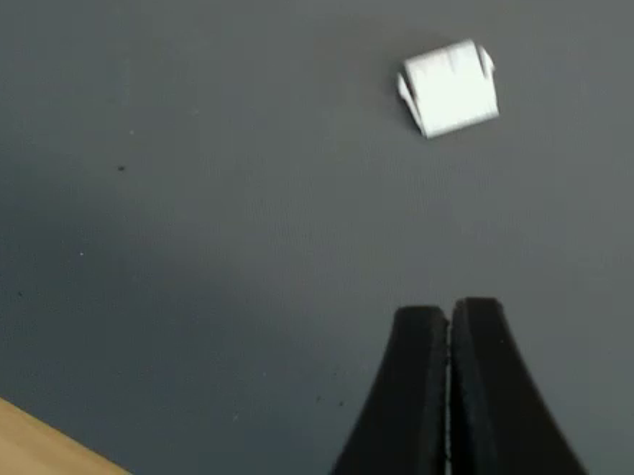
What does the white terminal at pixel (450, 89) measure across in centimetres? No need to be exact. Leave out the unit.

3

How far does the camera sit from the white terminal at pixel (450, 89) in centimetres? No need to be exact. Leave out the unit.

28

